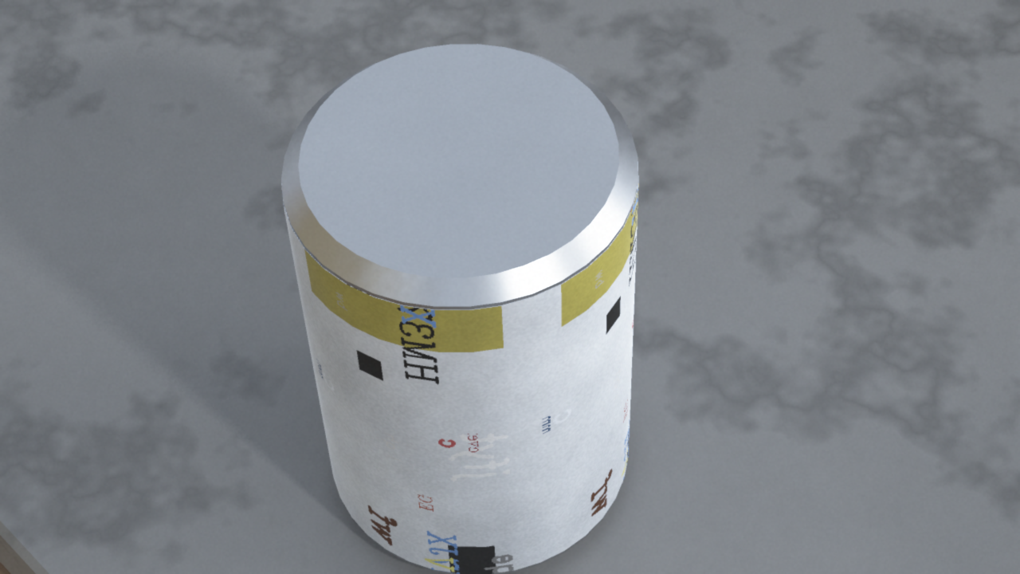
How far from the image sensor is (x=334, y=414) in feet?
1.36

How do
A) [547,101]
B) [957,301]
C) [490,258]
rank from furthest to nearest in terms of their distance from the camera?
[957,301] > [547,101] > [490,258]

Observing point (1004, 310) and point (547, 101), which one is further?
point (1004, 310)

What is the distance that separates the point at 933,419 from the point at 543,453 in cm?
11.8

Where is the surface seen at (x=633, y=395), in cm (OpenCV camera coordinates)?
(3.2, 2.8, 47.6)

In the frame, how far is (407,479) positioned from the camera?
412mm

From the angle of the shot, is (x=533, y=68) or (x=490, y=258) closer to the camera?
(x=490, y=258)

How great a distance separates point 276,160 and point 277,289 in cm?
4.8

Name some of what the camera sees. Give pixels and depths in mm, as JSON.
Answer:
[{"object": "can", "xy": [468, 300], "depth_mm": 360}]

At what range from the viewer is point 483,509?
0.42 metres

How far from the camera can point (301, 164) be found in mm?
380

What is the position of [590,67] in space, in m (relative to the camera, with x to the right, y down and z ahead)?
(0.024, -0.066, 0.553)

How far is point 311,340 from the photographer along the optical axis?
0.41m

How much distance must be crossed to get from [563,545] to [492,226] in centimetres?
10.4

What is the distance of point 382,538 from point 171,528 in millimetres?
54

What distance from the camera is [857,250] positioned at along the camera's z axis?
504mm

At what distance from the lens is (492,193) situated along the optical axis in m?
0.37

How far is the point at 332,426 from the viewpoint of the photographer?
1.387 feet
